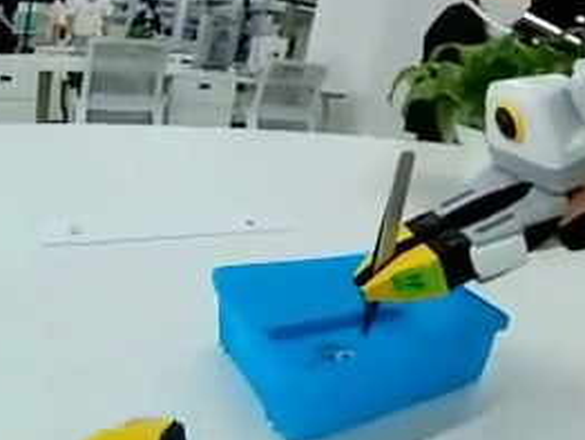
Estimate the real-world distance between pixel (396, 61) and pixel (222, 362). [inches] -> 127.9 inches
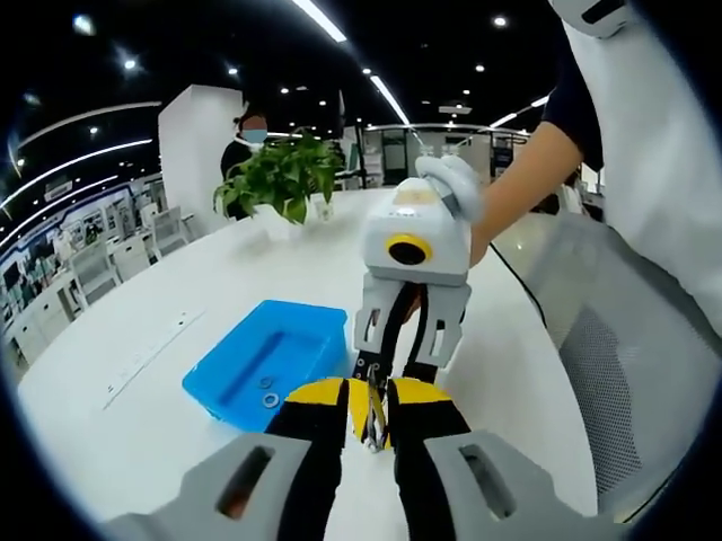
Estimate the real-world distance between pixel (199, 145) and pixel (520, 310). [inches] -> 136.0 inches
